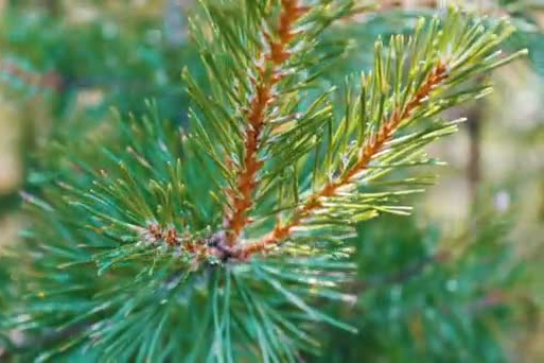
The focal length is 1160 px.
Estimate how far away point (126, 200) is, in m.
0.490
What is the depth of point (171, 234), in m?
0.503
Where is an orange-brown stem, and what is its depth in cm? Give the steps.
Position in the image: (350, 171)
Opposite edges: (244, 258), (445, 73)
Span in pixels = √((445 - 244)² + (258 - 73)²) = 273 px
Physical span ≈ 11.5 cm
Depth = focal length × physical span / span in pixels = 1160 × 11.5 / 273 = 48.9 cm
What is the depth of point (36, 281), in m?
0.617
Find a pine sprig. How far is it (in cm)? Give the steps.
Position in the image: (399, 109)
Opposite edges: (244, 256), (503, 22)
Span in pixels = √((503 - 244)² + (256 - 22)²) = 349 px
Physical span ≈ 14.4 cm
Depth = focal length × physical span / span in pixels = 1160 × 14.4 / 349 = 47.9 cm
